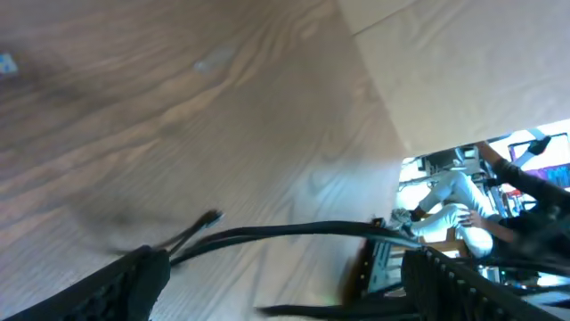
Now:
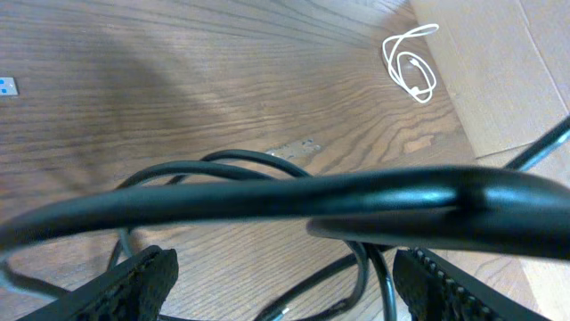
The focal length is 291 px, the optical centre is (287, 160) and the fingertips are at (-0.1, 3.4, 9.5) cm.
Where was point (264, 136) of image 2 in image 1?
[188, 50]
